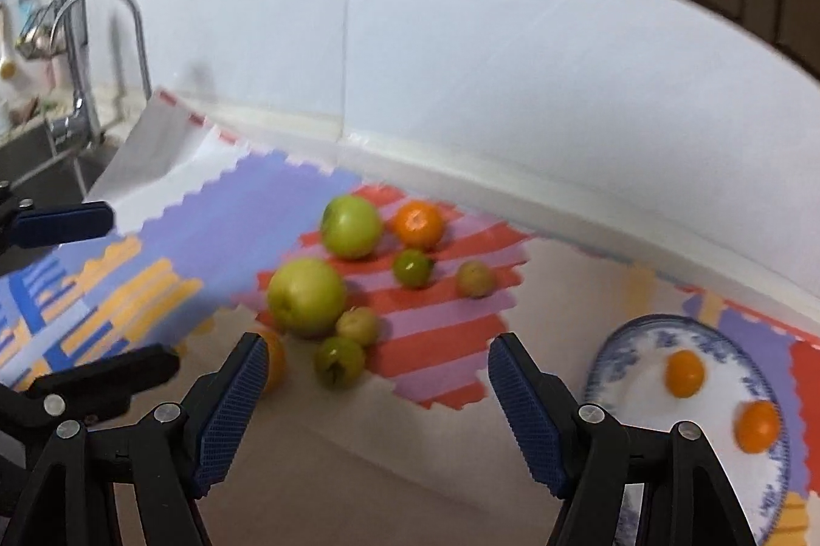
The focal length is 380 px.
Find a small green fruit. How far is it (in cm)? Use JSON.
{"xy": [338, 361], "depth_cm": 19.1}
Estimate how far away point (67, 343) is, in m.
0.196
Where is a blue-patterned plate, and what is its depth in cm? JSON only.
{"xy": [653, 334], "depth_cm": 22.3}
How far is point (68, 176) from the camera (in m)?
0.501
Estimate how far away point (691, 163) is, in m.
0.226
